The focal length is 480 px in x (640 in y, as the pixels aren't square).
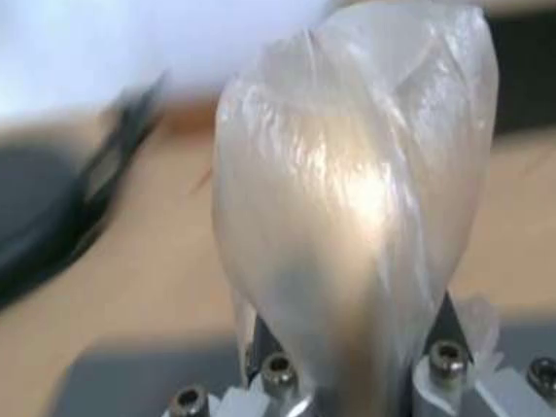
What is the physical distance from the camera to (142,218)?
352mm

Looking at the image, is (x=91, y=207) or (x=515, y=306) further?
(x=91, y=207)

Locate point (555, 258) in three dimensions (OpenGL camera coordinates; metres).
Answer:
(0.163, -0.022, -0.268)

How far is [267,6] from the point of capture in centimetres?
34.9

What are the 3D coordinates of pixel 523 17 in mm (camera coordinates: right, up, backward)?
(164, 96, -310)

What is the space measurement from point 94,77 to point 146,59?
0.067 metres

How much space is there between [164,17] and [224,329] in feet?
0.619

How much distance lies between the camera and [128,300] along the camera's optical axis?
11.37 inches

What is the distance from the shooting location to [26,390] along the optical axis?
249 mm

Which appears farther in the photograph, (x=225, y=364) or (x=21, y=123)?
(x=21, y=123)

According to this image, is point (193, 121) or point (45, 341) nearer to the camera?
point (45, 341)

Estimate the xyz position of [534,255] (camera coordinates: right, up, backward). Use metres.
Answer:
(0.152, -0.021, -0.273)

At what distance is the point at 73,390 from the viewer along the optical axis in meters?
0.245

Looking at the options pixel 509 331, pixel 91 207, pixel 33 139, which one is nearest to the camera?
pixel 509 331

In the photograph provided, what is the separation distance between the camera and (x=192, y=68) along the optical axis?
37.0 cm

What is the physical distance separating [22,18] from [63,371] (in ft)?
0.800

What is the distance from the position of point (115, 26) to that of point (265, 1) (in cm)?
13.0

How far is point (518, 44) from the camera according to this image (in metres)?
0.314

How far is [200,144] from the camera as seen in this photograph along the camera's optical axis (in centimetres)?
41.7

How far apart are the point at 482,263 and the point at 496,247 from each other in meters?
0.016

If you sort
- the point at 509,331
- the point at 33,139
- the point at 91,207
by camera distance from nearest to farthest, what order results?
the point at 509,331, the point at 91,207, the point at 33,139

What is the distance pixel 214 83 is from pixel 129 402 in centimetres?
20.4

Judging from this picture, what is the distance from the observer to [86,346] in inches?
10.49
